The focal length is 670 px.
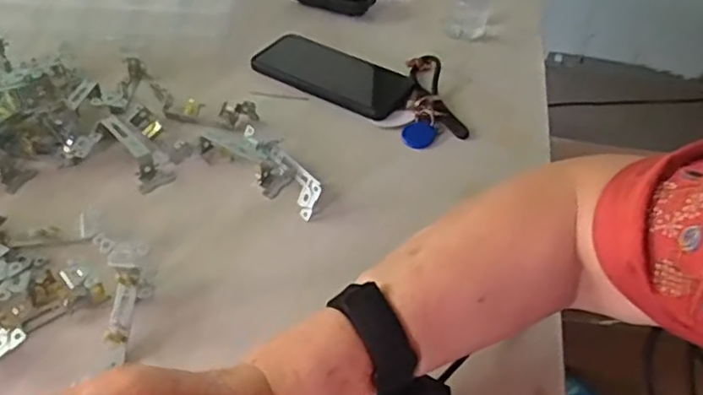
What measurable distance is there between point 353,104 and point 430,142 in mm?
94

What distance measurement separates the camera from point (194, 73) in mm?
707

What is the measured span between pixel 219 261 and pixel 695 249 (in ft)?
1.10

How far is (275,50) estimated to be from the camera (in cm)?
74.2

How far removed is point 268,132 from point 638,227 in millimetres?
392

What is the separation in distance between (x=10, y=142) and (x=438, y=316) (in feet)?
1.43

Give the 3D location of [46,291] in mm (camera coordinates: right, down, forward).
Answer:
(-219, 68, 478)

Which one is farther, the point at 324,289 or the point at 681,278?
the point at 324,289

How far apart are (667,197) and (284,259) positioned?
0.968ft

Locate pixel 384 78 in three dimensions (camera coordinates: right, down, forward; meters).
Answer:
(0.036, -0.130, 0.724)

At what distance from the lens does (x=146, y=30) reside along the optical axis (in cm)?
69.0

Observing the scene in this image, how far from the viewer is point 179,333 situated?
47.0 centimetres

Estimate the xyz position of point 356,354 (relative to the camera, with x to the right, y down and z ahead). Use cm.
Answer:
(0.3, 8.3, 35.2)

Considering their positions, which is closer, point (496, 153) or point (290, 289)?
point (290, 289)

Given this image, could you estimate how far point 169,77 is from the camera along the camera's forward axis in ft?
2.29

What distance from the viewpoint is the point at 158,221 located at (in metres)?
0.54

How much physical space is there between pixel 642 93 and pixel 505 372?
2.12 meters

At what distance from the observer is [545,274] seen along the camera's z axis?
0.38 metres

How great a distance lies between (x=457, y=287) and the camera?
0.37 metres

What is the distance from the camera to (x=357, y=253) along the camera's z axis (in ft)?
1.81

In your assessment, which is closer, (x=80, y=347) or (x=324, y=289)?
(x=80, y=347)

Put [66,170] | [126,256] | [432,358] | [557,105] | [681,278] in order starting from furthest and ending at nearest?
[557,105], [66,170], [126,256], [432,358], [681,278]

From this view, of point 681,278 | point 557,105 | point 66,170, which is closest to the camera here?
point 681,278
